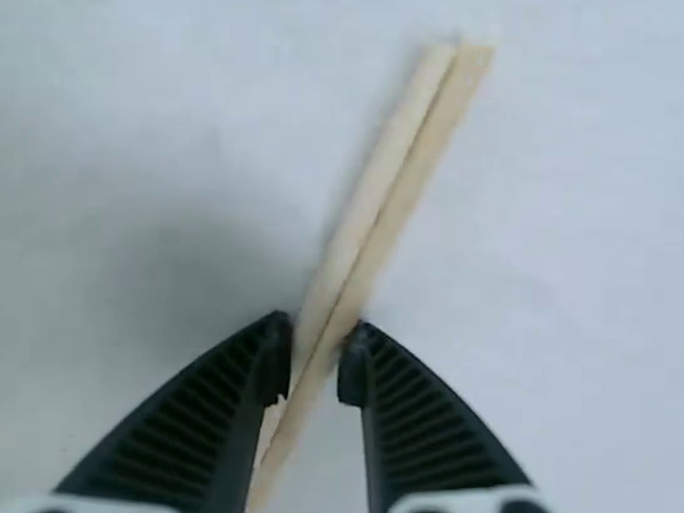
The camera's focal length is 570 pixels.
<question>Guess how far the spot at <443, 402> is from the lens. Answer in a sentence.</question>
<answer>The spot at <443, 402> sits about 100 mm away.</answer>
<question>Let me know whether the spot at <458, 257> is farther from the camera than 50 mm.</question>
<answer>Yes</answer>
<question>Camera distance of the spot at <161, 141>? Tell me briefly.</question>
<answer>Roughly 107 mm.</answer>
